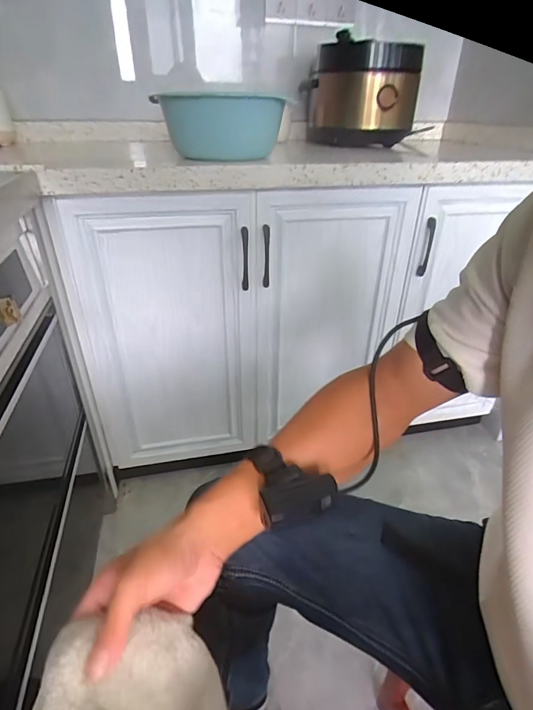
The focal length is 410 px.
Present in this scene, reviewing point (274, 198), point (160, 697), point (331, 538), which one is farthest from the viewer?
point (274, 198)

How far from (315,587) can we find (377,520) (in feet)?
0.33

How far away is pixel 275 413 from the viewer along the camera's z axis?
43.68 inches

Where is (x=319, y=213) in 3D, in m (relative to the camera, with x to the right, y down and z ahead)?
(0.108, -0.287, 0.831)

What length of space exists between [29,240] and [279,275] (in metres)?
0.48

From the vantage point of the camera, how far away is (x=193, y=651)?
1.155 feet

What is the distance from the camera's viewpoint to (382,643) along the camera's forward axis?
41.8 centimetres

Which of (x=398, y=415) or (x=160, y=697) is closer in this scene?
(x=160, y=697)

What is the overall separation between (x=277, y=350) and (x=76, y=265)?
489 millimetres

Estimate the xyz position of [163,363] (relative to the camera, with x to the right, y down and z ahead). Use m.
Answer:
(-0.238, 0.019, 0.947)

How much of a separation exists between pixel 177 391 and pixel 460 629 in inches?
29.21

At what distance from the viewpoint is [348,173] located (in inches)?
30.48

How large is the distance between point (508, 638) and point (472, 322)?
261 mm

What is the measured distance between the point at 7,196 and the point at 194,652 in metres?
0.66

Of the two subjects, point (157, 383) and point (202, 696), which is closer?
point (202, 696)

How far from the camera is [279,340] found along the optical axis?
3.320 feet

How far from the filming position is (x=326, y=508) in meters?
0.36

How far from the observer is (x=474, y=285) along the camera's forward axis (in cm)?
32.0

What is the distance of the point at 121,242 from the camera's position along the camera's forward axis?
0.78 meters

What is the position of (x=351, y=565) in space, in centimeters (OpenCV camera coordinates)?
(9.3, 23.0, 44.8)

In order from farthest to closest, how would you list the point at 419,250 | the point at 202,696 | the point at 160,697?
the point at 419,250
the point at 202,696
the point at 160,697

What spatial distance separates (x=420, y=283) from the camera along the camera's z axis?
97.5 centimetres

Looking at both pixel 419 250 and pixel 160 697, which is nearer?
pixel 160 697
